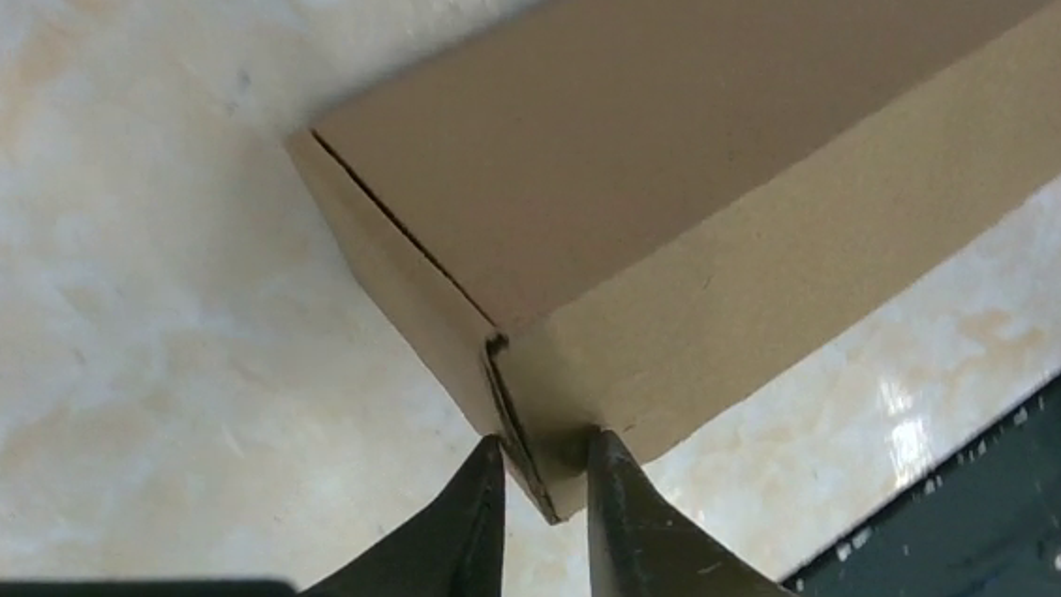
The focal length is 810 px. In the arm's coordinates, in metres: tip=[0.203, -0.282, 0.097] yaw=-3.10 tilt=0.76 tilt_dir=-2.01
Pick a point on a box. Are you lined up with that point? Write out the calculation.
Box: at (633, 194)
Where the gripper would land if lowered straight down: (550, 450)
Error right in the image ≈ 0.013 m
Error up in the image ≈ 0.047 m
Image right, in the arm's axes = (cos(yaw), sin(yaw)) = (cos(-3.10), sin(-3.10)) = (-0.999, -0.042)
Image up, in the arm's axes = (-sin(yaw), cos(yaw)) = (0.042, -0.999)
Move = error right * image right + error up * image up = 0.013 * (-0.999, -0.042) + 0.047 * (0.042, -0.999) = (-0.011, -0.047) m
New position = tip + move = (0.203, -0.282) + (-0.011, -0.047) = (0.192, -0.329) m
Length of the move = sqrt((-0.011)^2 + (-0.047)^2) = 0.048 m
Lined up (within 0.02 m)? 0.048 >= 0.02, so no
